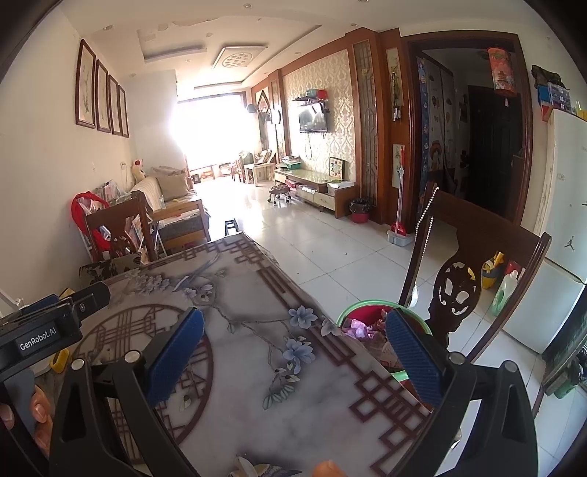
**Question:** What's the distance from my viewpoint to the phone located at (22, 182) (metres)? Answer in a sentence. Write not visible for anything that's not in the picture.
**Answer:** not visible

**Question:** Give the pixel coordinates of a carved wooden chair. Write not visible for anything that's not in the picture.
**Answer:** (473, 279)

